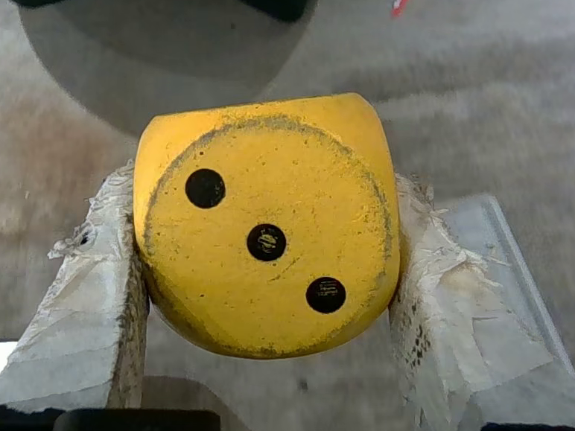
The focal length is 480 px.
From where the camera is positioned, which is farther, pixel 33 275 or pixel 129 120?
pixel 129 120

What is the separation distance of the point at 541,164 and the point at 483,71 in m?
0.17

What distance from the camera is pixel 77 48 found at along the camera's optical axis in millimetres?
819

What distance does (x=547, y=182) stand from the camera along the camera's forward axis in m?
0.75

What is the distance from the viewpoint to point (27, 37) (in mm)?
827

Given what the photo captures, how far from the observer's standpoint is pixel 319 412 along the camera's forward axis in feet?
2.06

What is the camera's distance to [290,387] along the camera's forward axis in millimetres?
637

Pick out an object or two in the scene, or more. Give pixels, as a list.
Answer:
- yellow die (269,251)

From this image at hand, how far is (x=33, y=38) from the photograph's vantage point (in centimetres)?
82.6

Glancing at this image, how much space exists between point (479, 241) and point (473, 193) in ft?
0.25

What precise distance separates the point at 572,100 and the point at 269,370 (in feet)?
2.03

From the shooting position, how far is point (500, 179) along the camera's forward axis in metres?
0.75

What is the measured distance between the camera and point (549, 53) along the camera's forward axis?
0.83 meters

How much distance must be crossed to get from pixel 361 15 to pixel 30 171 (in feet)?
2.05

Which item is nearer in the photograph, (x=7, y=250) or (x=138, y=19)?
(x=7, y=250)

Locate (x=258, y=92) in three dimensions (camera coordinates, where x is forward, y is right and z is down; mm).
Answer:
(791, -52, -204)

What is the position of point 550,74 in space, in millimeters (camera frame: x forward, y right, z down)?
(814, 411, -225)
